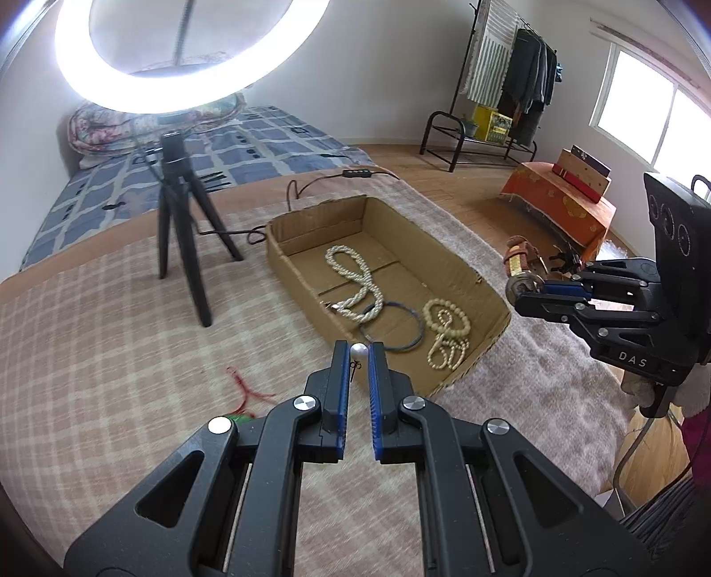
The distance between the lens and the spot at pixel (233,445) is 6.0 cm.
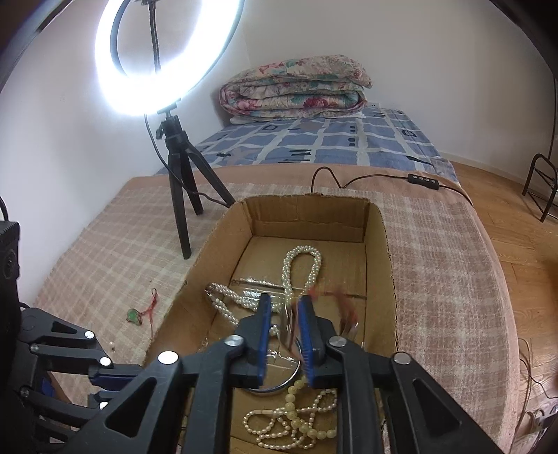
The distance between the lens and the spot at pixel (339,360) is 7.0 cm.
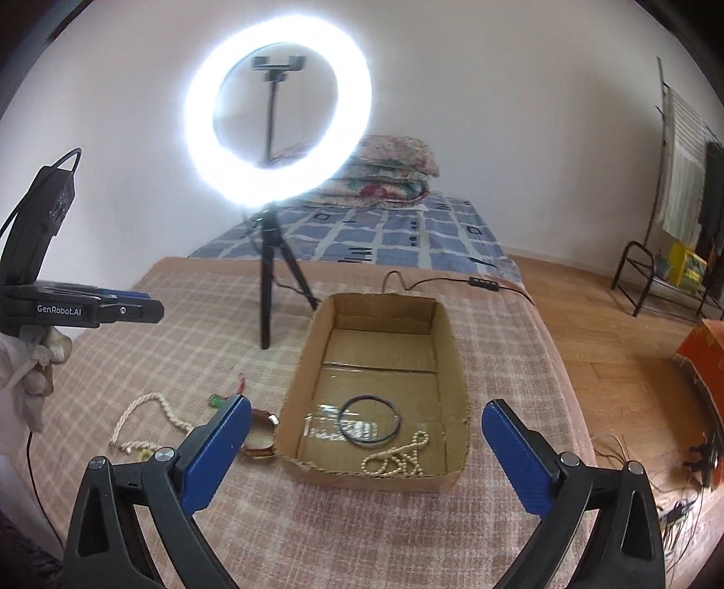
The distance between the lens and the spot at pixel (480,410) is 30.9 cm.
